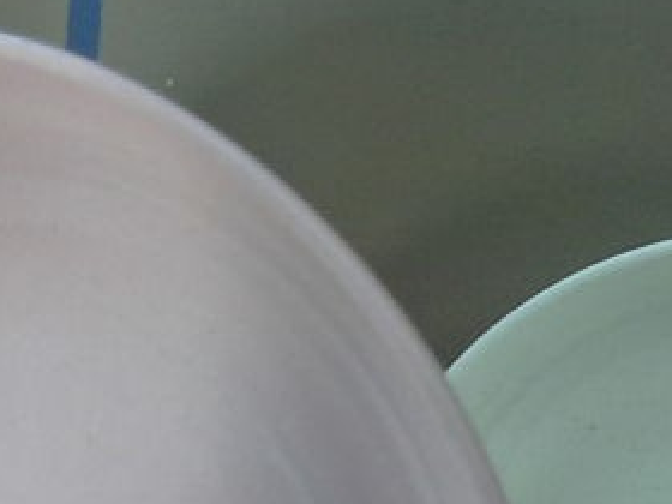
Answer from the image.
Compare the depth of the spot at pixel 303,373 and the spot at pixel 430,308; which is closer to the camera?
spot at pixel 303,373

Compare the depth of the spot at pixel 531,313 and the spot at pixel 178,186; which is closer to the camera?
spot at pixel 178,186

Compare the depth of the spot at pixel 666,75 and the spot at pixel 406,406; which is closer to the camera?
spot at pixel 406,406

